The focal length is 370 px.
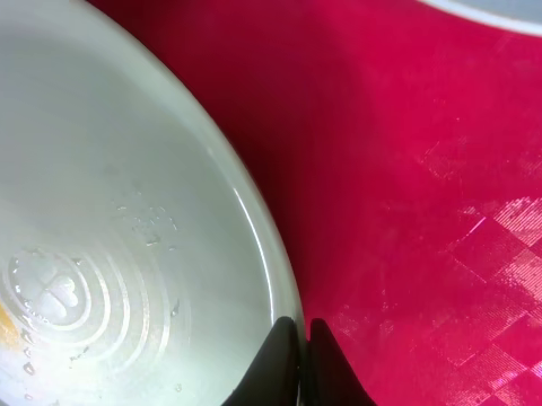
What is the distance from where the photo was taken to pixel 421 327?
96 mm

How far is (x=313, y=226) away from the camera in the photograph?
0.317 feet

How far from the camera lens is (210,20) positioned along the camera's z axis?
3.52 inches

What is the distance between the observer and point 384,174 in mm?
87

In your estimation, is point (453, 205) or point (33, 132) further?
point (33, 132)

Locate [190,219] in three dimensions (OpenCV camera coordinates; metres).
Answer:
(-0.023, 0.005, 0.109)

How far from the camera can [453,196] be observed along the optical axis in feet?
0.27

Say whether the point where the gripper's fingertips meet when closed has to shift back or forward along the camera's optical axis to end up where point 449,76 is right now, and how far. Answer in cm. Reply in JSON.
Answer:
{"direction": "back", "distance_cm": 1.8}

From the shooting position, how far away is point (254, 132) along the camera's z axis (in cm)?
9.4

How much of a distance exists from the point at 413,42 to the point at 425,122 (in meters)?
0.02

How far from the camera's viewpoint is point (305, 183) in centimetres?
9.4

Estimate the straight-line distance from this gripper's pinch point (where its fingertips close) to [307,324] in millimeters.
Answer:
12

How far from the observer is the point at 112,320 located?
0.13 metres

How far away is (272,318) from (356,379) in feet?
0.16

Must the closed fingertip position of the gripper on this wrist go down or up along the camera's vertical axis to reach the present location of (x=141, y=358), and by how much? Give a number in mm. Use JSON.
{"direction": "down", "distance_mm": 20}

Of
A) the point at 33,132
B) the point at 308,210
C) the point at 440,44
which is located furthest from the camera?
the point at 33,132

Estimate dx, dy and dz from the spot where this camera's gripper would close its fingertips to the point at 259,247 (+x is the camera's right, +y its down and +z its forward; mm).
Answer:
(-11, -22, 10)

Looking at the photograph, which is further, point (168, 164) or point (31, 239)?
point (31, 239)

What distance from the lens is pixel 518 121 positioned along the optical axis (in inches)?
2.94

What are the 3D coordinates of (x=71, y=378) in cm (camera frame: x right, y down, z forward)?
(-7.7, 6.8, 14.7)

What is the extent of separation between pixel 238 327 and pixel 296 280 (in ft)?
0.09

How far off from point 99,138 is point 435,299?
0.339 feet

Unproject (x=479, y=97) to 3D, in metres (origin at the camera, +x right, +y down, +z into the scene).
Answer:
(0.045, -0.023, 0.076)

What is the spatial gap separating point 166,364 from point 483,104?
12.6cm

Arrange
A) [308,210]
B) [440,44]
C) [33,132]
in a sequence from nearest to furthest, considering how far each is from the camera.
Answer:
[440,44] < [308,210] < [33,132]

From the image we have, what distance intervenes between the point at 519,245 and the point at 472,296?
0.057 ft
